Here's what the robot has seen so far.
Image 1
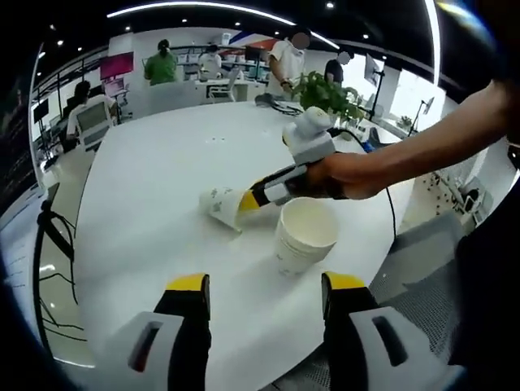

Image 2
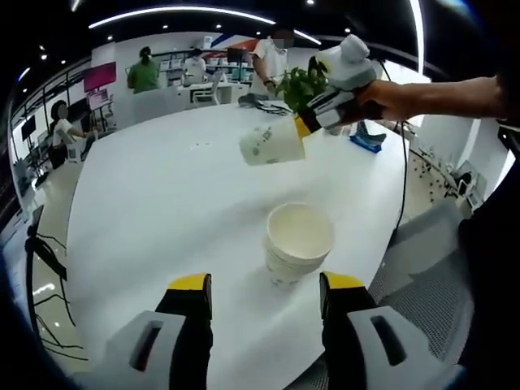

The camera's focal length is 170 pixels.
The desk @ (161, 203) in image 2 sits 32.6 centimetres from the camera.
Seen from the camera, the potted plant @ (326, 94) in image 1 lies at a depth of 68.9 centimetres.
